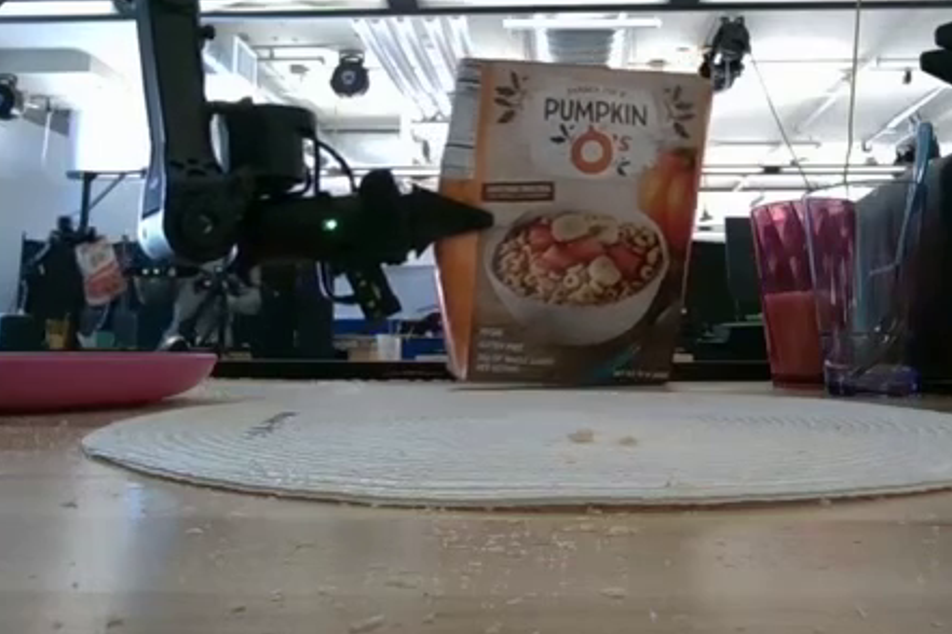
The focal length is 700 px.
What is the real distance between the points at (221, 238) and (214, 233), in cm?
0.6
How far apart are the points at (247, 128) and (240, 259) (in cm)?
10.7
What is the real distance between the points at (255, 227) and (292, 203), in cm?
3.4
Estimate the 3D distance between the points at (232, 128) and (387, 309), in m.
0.191
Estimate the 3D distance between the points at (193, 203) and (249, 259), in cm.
7.3
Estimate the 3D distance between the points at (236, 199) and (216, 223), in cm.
2.4
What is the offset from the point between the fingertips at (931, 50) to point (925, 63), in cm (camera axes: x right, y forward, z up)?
0.1, 0.8, -0.5
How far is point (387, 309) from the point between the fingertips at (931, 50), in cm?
42.4
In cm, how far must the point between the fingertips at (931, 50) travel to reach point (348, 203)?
42.7
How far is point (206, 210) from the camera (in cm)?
52.0
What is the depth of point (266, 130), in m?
0.569
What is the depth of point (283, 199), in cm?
58.0
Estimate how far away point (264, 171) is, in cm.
56.7
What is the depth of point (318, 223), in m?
0.573
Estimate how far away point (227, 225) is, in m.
0.530
